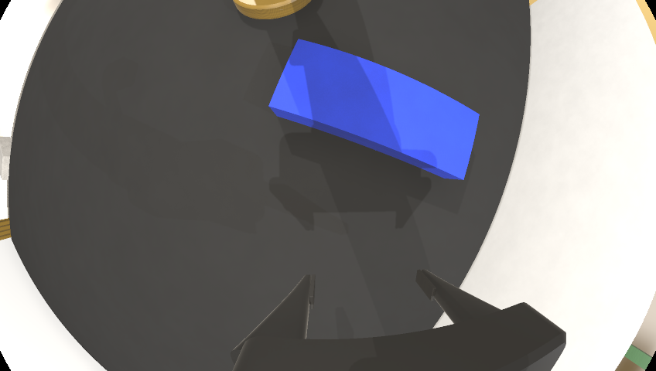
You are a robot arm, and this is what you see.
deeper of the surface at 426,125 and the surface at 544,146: the surface at 544,146
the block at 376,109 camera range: 15.7 cm
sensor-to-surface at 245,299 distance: 19.7 cm
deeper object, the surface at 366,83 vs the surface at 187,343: the surface at 187,343
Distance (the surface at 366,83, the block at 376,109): 2.1 cm
